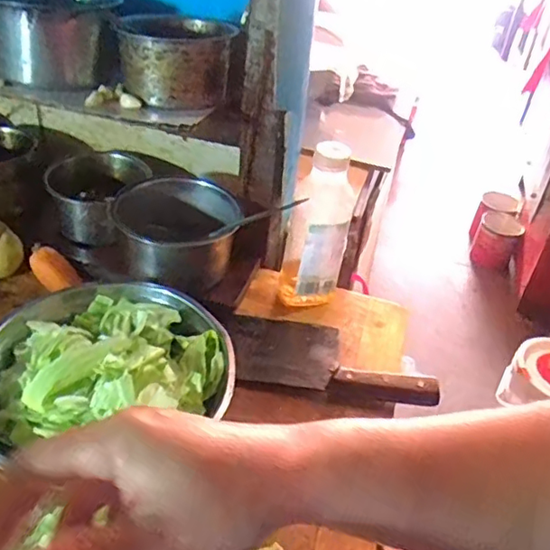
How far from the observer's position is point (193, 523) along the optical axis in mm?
238

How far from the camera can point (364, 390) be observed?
63.5cm

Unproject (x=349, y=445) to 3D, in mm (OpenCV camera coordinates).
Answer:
(34, 78, 277)

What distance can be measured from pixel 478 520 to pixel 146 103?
0.50 meters

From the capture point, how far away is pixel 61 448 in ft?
0.82

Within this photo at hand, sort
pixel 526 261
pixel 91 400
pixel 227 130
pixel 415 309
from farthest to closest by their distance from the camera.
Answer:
pixel 526 261
pixel 415 309
pixel 227 130
pixel 91 400

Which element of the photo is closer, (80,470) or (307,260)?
(80,470)

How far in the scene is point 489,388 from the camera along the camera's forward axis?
6.214ft

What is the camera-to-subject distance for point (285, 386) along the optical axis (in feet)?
2.08

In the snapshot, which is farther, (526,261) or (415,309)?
(526,261)

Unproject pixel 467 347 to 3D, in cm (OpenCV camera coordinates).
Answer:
(61.4, 23.0, 192.2)

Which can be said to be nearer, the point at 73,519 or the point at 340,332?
the point at 73,519

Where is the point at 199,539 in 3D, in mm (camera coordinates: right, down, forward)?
(-30, 105, 239)

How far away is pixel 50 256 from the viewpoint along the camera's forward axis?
27.89 inches

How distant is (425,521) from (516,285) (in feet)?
6.86

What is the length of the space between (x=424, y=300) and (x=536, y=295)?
1.137 feet

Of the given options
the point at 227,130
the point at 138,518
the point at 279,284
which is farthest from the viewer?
the point at 279,284

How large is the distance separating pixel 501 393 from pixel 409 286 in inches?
18.50

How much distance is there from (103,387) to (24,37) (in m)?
0.36

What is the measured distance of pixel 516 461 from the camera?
31.9cm

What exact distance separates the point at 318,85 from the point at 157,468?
980 millimetres

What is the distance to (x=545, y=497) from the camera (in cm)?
31.5

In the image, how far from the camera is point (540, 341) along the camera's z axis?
5.177 ft
